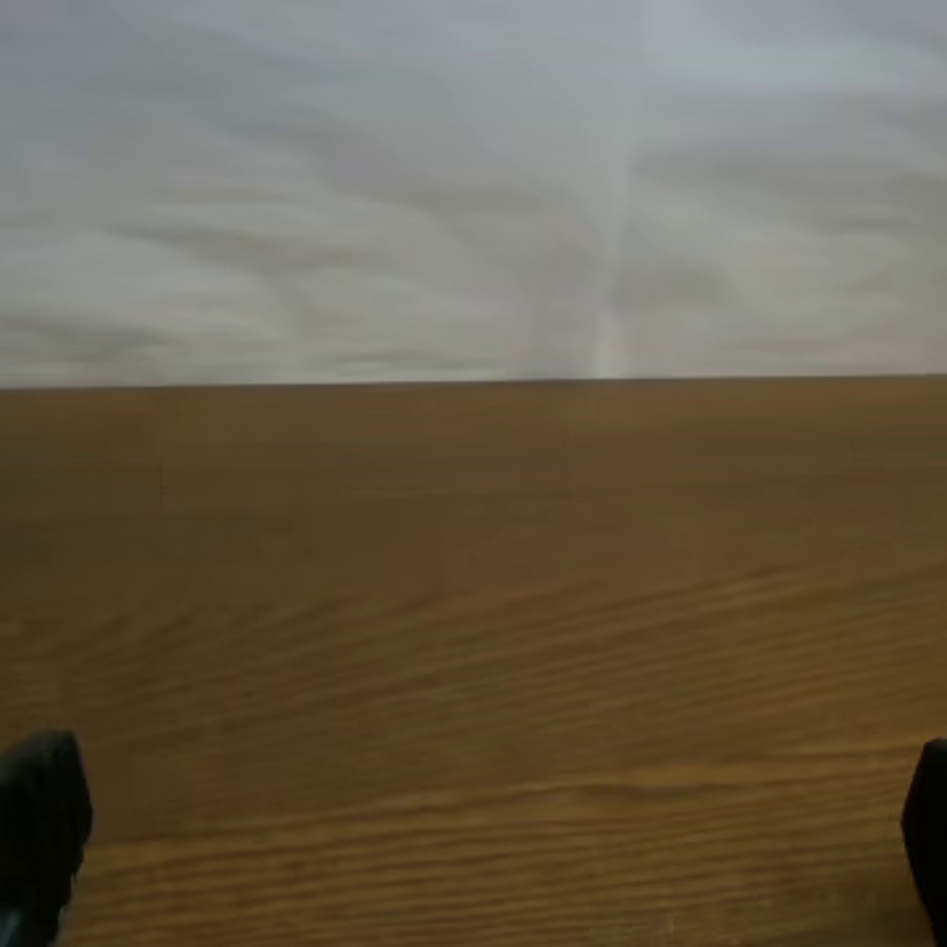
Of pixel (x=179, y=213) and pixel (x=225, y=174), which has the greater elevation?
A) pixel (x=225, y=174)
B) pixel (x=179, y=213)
A
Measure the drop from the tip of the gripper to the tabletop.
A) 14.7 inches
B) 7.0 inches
B
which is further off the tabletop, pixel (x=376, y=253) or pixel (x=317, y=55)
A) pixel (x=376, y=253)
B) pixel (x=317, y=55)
B
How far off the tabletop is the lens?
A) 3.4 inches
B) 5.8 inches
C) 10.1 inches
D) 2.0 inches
C
